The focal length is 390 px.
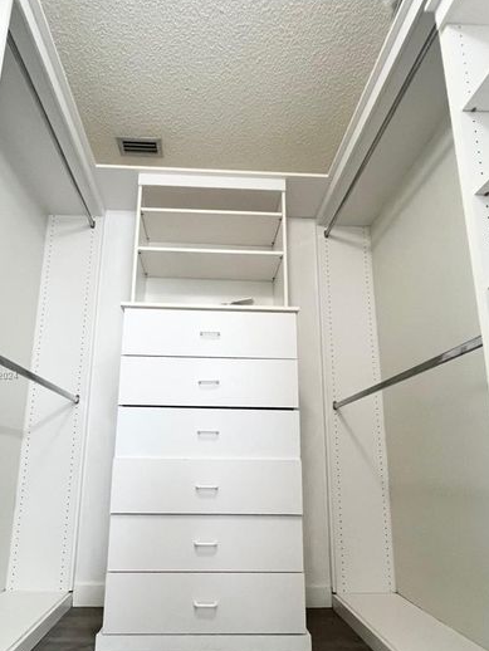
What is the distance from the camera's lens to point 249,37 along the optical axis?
152cm

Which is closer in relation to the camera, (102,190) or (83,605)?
(83,605)

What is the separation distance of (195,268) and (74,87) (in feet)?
2.77

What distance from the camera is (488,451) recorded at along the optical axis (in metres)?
1.21

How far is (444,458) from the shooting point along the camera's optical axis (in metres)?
1.42

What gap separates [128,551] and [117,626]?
8.7 inches

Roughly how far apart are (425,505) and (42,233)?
2.14 meters

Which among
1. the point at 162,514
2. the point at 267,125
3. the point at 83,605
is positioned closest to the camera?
the point at 162,514

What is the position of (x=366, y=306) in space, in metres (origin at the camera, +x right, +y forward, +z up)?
(0.62, 2.11, 0.08)

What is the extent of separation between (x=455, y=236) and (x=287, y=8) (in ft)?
3.11

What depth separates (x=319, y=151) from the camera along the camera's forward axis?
1995 mm

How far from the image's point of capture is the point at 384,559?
1.69m

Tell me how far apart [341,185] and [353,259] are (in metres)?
0.45

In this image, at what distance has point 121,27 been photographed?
1472 mm

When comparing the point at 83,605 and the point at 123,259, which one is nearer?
the point at 83,605

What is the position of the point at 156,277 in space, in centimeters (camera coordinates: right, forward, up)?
(-45, 202, 23)

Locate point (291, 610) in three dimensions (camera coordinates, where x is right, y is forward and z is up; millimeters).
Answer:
(148, 1159, -910)

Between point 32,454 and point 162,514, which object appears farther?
point 32,454

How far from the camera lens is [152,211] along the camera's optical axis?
1.81m

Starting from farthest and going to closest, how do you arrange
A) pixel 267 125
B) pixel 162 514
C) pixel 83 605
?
pixel 267 125 → pixel 83 605 → pixel 162 514

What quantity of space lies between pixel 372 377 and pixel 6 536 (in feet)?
5.93

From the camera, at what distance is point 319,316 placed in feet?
6.75

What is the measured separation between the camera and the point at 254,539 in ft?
4.00
